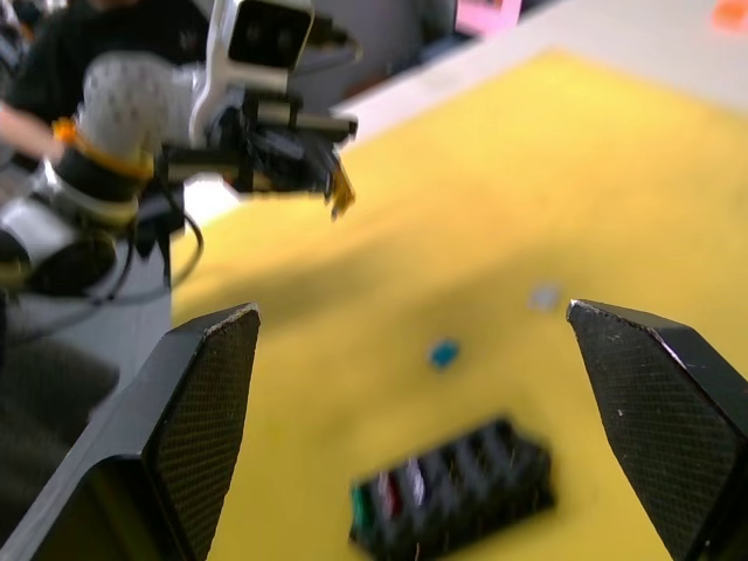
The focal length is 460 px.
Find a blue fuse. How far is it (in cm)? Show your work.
Pixel: (445, 351)
Edges: (433, 365), (455, 342)
Apparent size = √((455 − 433)² + (365 − 342)²) = 32 px
True size ≈ 2.0 cm
Distance = focal length × true size / apparent size = 460 × 2.0 / 32 = 28.8 cm
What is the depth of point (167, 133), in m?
0.328
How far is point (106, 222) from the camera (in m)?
0.352
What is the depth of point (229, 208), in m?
0.508
